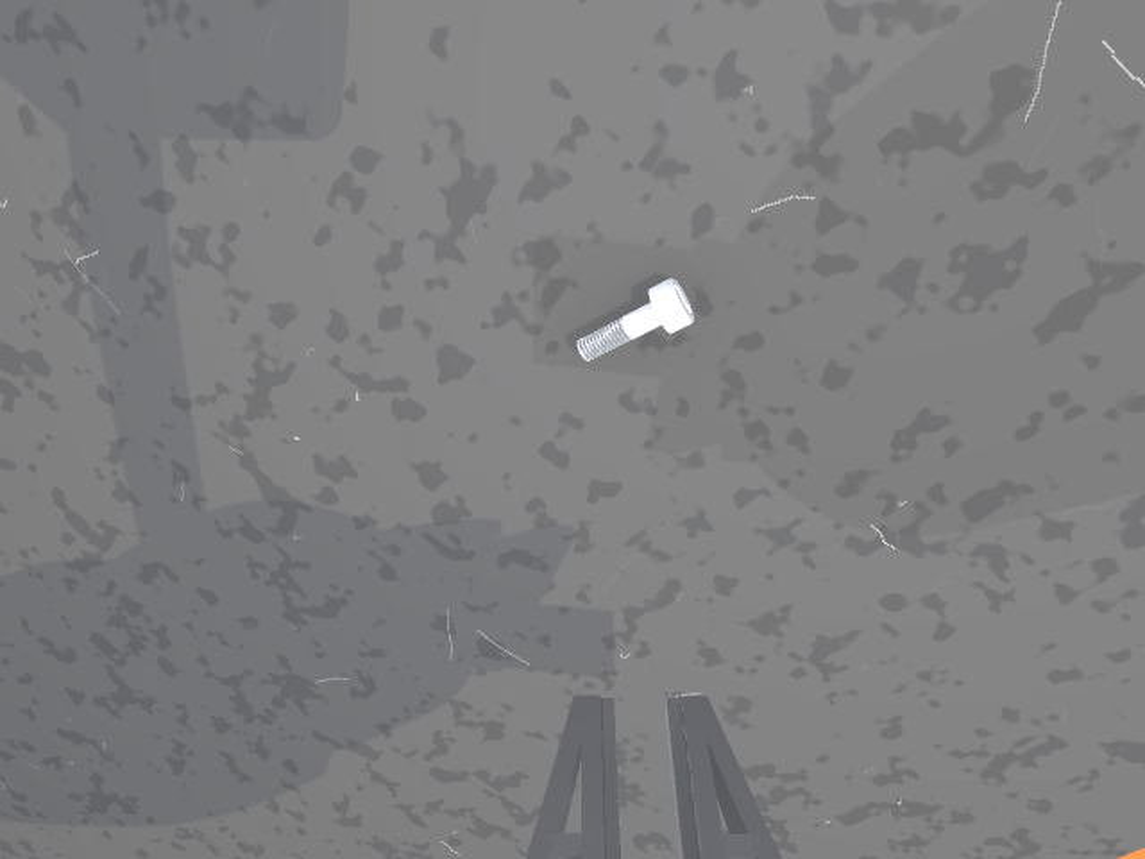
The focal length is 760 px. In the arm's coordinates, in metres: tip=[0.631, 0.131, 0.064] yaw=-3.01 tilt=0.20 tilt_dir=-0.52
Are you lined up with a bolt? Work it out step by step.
Bolt: at (641, 319)
Where the gripper would land: (662, 511)
Error right in the image ≈ -0.007 m
Error up in the image ≈ 0.048 m
Image right, in the arm's axes = (cos(yaw), sin(yaw)) = (cos(-3.01), sin(-3.01)) = (-0.991, -0.131)
Image up, in the arm's axes = (-sin(yaw), cos(yaw)) = (0.131, -0.991)
Move = error right · image right + error up · image up = -0.007 · (-0.991, -0.131) + 0.048 · (0.131, -0.991) = (0.013, -0.047) m
Goal = tip + move = (0.631, 0.131) + (0.013, -0.047) = (0.644, 0.084) m
Length of the move = √(0.013² + (-0.047)²) = 0.049 m
Lined up (within 0.02 m)? 0.049 ≥ 0.02, so no
